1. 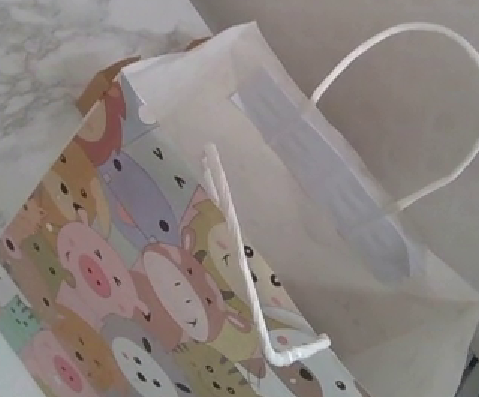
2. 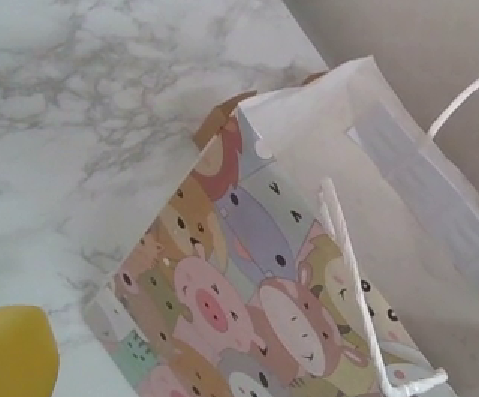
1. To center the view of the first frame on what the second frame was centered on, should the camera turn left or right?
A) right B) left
B)
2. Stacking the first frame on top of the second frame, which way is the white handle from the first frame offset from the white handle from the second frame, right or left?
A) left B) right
A)
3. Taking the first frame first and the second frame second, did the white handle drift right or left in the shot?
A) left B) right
B)
